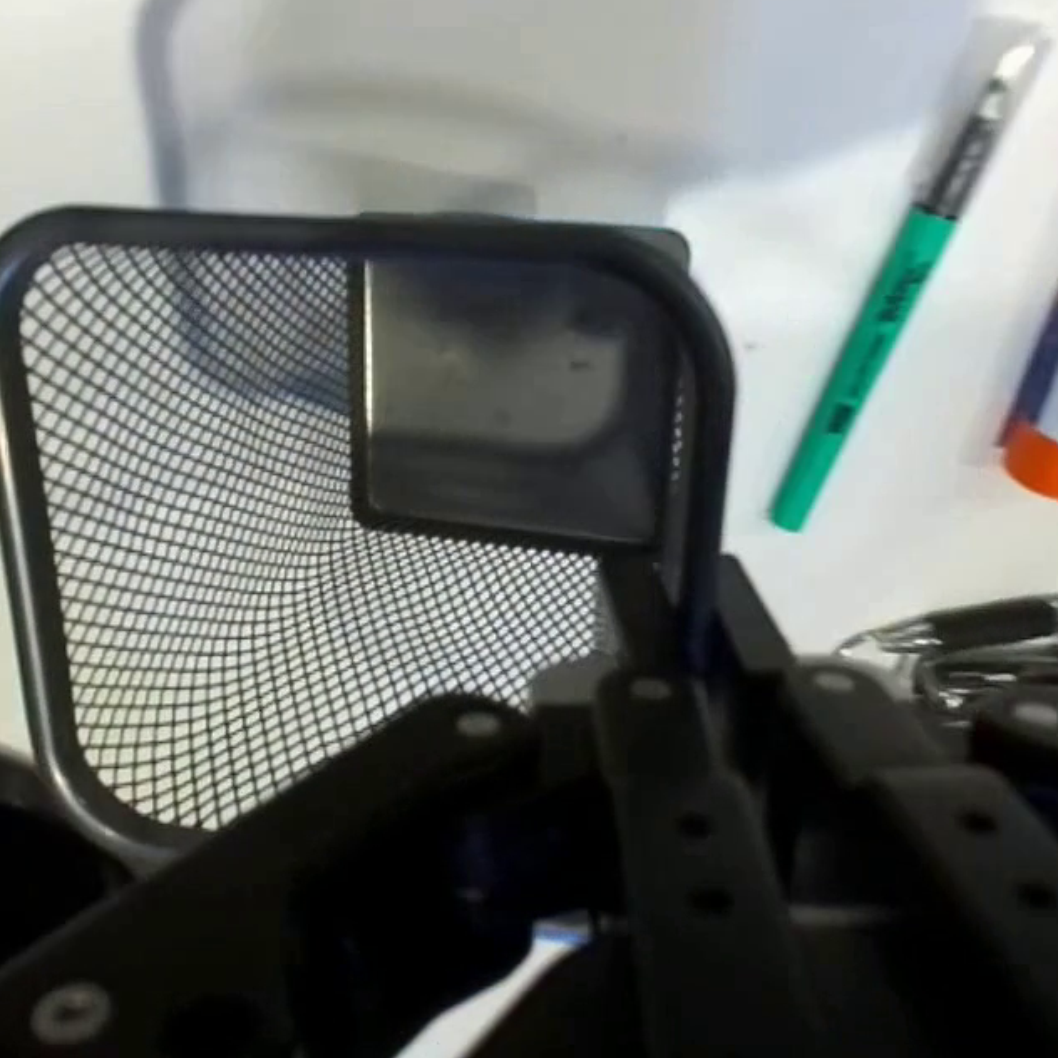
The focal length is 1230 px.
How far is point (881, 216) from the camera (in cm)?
29.1
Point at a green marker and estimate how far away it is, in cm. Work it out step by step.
Pixel: (928, 230)
Endpoints: (778, 526), (1020, 44)
Size in pixels = √((1020 - 778)² + (526 - 44)²) = 539 px
Actual size ≈ 13.0 cm
Depth = focal length · actual size / size in pixels = 1230 · 13.0 / 539 = 29.7 cm
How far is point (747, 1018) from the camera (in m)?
0.07
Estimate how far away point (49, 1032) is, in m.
0.08
